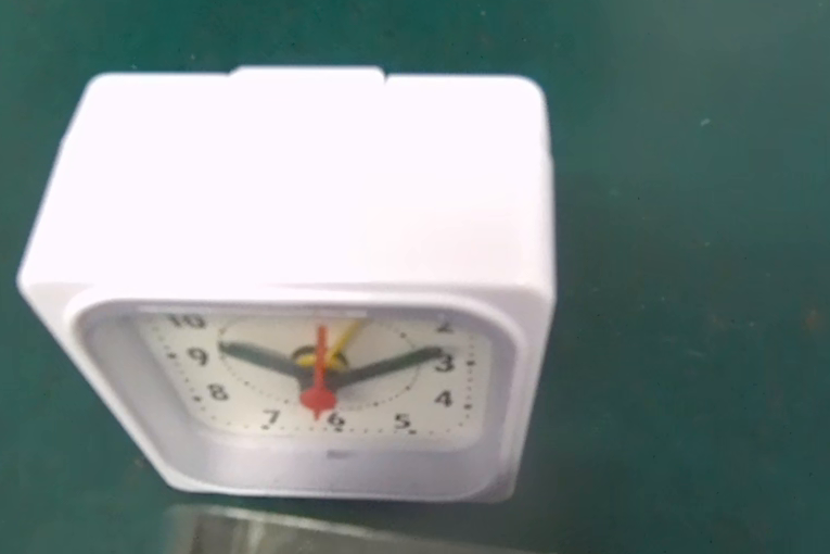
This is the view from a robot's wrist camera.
how wide the white square clock at pixel (293, 261) is?
[A] 3.1 centimeters
[B] 6.2 centimeters
[B]
